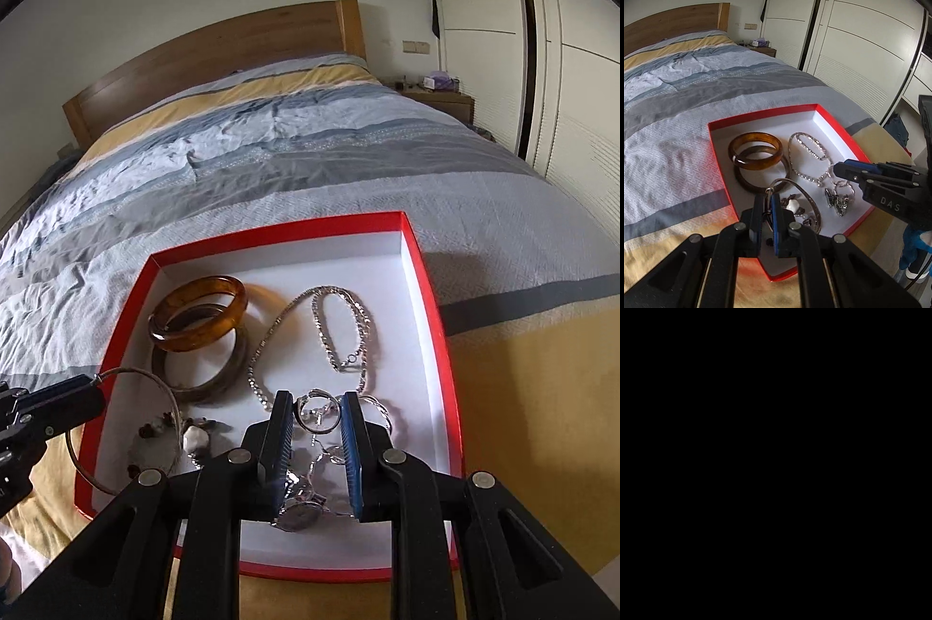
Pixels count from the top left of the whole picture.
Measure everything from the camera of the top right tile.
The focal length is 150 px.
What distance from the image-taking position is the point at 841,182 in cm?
20.9

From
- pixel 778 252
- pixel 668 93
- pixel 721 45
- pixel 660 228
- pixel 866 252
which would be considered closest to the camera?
pixel 778 252

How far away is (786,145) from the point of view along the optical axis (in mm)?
230

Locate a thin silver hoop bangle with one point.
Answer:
(811, 201)

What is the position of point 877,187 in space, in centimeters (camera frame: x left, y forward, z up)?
(-8.3, 9.7, -2.6)

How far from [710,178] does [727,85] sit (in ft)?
0.874

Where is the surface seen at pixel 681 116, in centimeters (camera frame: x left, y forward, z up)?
(18.0, 22.5, 7.3)

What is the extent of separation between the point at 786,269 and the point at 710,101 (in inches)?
12.32

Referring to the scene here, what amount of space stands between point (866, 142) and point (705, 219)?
33.1cm

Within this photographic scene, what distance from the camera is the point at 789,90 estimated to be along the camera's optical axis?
0.361m

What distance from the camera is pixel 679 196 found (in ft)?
0.463

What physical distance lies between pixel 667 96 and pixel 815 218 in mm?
406

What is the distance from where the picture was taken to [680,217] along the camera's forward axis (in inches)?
4.98

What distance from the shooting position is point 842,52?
86.5cm

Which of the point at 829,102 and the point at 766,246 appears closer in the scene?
the point at 766,246

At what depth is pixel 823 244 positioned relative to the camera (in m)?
0.069

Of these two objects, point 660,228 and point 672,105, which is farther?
point 672,105

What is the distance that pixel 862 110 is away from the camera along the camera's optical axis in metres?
0.418
